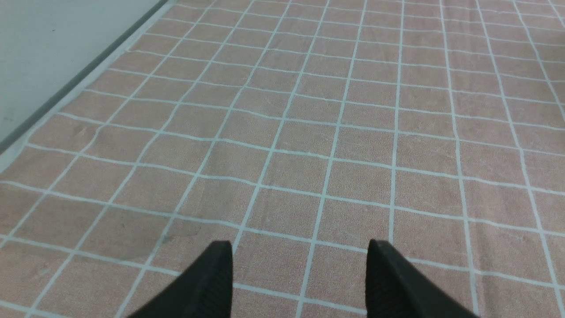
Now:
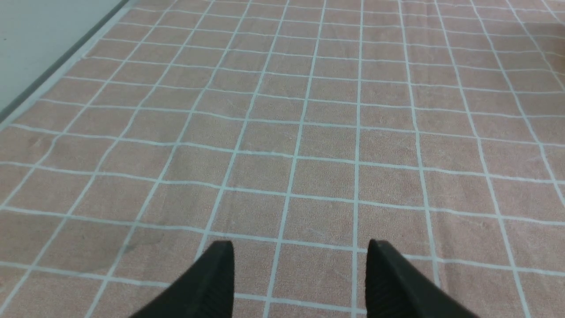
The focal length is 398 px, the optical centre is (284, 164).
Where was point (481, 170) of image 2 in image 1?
[523, 182]
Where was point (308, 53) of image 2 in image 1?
[347, 55]
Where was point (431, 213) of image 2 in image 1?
[470, 223]
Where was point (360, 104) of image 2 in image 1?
[398, 108]
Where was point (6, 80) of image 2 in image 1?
[54, 70]
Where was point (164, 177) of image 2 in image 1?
[202, 172]
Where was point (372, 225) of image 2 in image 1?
[408, 232]
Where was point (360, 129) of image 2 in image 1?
[398, 134]
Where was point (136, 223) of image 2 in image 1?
[175, 214]
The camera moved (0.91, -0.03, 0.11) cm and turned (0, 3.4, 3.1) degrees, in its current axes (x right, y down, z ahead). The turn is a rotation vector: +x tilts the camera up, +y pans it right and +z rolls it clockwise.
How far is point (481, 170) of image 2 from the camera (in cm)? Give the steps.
Same point in image 1: (523, 182)
Lens distortion: small
Without the rotation = (523, 182) rotated by (0, -3.4, -3.1) degrees = (493, 170)
Disparity in x = 493 - 481 = 12 px
Pixels from centre = 493 - 284 = 209 px
Depth = (focal length * move right - pixels from centre * move ahead) / disparity = (398 * 0.91 - 209 * 0.11) / 12 = (362.18 - 22.99) / 12 = 339.19 / 12 = 28.3 cm
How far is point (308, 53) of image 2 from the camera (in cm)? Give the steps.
Same point in image 1: (347, 55)
Lens distortion: small
Without the rotation = (347, 55) rotated by (0, -3.4, -3.1) degrees = (317, 53)
Disparity in x = 317 - 308 = 9 px, too small to triangulate
Estimated depth ~ 40.6 cm
